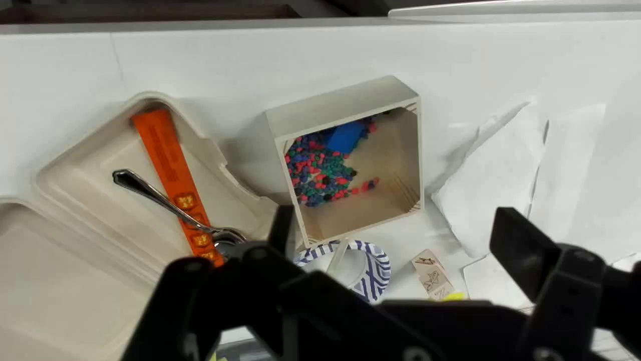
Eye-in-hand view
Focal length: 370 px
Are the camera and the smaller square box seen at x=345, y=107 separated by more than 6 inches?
Yes
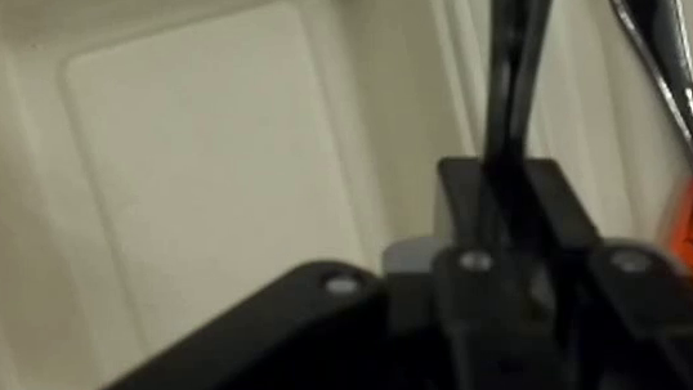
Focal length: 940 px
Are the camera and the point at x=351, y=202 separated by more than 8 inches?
Yes
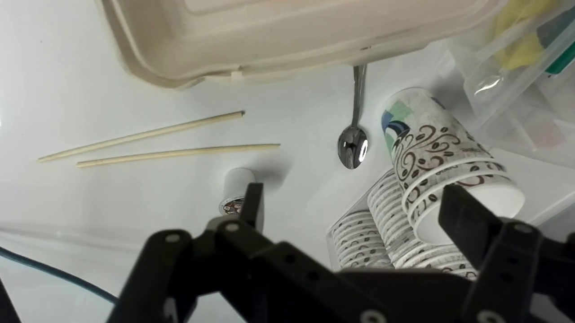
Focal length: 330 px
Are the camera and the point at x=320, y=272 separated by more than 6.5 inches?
No
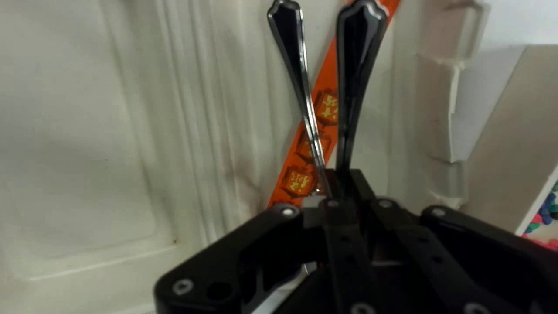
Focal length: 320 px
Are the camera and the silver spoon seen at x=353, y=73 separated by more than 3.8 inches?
Yes
